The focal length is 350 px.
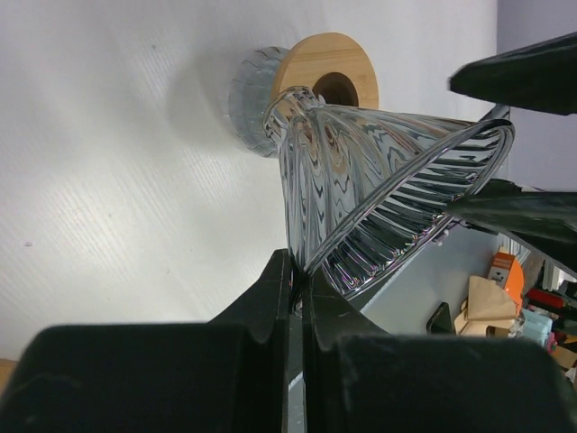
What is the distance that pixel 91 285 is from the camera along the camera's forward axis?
307 millimetres

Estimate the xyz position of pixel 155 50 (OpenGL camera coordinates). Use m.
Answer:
(-0.115, 0.140, -0.292)

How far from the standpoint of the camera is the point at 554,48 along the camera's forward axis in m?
0.123

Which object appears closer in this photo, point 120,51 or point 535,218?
point 535,218

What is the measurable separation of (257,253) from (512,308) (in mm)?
743

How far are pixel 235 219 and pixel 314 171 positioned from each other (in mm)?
261

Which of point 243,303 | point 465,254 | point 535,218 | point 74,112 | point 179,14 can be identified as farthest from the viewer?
point 465,254

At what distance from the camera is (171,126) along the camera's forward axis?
0.317 m

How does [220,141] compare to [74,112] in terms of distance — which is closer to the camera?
[74,112]

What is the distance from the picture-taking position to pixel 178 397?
0.030 m

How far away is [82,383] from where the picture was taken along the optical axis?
1.21 inches

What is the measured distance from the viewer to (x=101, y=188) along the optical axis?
293 millimetres

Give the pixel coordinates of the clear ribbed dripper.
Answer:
[361,171]

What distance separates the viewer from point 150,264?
33.7 cm

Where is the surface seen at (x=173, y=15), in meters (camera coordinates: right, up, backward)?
(-0.101, 0.170, -0.294)

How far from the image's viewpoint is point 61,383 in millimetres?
31

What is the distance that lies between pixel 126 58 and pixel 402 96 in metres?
0.388

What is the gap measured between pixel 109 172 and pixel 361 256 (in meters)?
0.233
